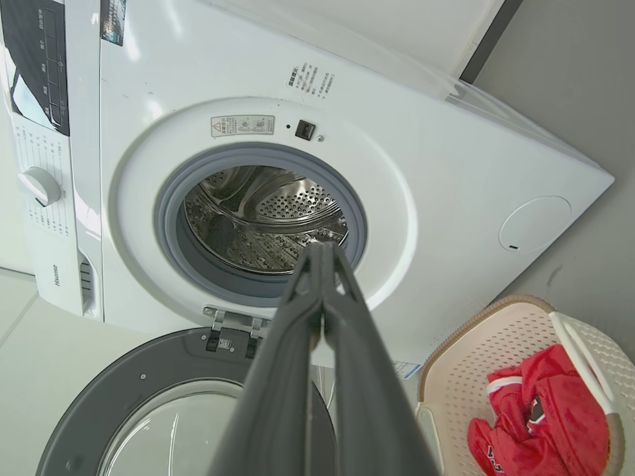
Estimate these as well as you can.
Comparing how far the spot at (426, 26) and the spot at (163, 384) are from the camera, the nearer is the spot at (163, 384).
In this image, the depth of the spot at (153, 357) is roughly 56.5 cm.
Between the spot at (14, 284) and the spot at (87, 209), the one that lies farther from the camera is the spot at (14, 284).
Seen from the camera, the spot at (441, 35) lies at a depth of 86.1 cm.
